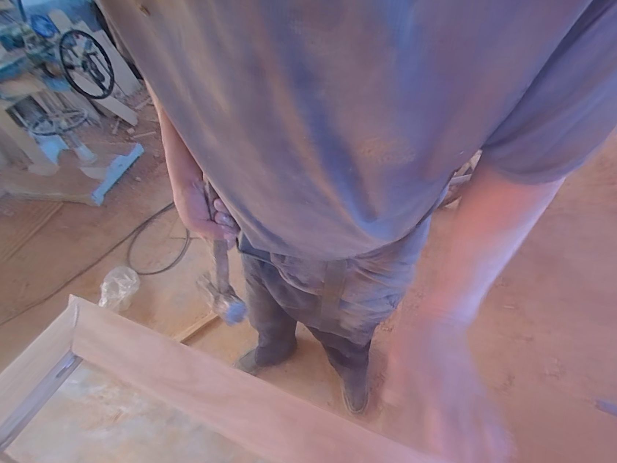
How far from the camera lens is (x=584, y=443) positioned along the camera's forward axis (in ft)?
2.966

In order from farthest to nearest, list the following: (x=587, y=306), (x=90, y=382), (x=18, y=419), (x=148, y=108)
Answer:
(x=148, y=108) > (x=587, y=306) > (x=90, y=382) > (x=18, y=419)

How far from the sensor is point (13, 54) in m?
1.136

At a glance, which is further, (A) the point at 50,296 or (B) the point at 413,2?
(A) the point at 50,296

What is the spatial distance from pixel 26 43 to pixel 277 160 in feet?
5.267

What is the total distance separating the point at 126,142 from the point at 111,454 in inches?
72.73

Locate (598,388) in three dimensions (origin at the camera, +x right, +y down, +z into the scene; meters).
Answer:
(1.021, 0.553, 1.007)

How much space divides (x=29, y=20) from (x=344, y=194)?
1.691 metres

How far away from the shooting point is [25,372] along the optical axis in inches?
17.13

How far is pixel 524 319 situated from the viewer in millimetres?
1198

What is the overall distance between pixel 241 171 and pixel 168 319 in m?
1.206

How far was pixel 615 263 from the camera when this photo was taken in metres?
1.389

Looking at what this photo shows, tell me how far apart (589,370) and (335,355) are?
3.108 feet

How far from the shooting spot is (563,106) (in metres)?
0.217

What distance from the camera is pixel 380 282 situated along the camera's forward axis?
49.0 centimetres

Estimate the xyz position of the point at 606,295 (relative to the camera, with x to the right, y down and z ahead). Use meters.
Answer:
(1.342, 0.286, 1.288)

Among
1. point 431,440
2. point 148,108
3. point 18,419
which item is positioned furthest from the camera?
point 148,108

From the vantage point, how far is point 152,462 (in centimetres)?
89.5

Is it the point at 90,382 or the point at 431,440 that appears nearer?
the point at 431,440

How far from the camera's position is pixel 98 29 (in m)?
2.098

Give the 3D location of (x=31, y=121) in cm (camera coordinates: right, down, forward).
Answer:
(-138.3, -55.2, 143.1)

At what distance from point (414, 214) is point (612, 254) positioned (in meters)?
1.739
